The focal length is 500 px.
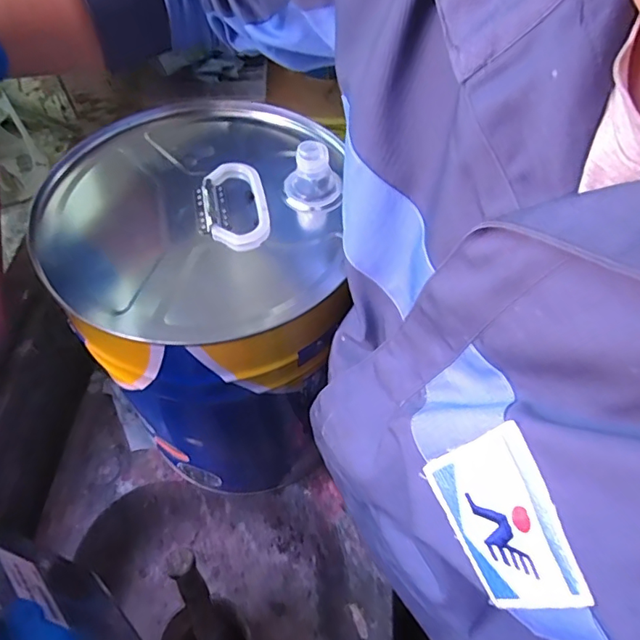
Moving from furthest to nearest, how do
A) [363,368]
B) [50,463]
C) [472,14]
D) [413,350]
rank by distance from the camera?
[50,463]
[363,368]
[413,350]
[472,14]

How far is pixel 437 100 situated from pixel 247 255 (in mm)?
176

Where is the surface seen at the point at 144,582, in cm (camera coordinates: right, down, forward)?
(-22.5, 33.7, 63.6)

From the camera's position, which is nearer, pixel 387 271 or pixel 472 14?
pixel 472 14

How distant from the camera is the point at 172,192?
390 mm

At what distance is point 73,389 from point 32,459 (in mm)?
101

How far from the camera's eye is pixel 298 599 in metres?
0.620

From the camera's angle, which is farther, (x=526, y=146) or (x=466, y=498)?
(x=466, y=498)

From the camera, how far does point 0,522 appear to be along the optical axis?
498 millimetres

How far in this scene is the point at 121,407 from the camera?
2.105 ft

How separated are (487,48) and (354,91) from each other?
91 mm

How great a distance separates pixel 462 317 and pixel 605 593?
4.40 inches

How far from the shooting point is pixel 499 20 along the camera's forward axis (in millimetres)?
167

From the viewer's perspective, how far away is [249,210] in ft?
1.245

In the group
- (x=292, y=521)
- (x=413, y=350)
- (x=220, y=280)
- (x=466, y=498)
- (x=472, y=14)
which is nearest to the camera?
(x=472, y=14)

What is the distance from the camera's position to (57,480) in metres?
0.568

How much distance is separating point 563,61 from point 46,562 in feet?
2.023

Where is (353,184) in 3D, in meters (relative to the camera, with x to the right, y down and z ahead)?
(0.018, -0.074, 0.269)

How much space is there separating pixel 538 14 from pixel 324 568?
2.102 feet

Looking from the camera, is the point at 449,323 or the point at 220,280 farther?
the point at 220,280

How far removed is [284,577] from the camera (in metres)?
0.628

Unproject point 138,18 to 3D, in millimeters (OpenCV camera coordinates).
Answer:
(-125, -208, 342)

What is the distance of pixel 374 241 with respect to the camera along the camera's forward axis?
282 mm
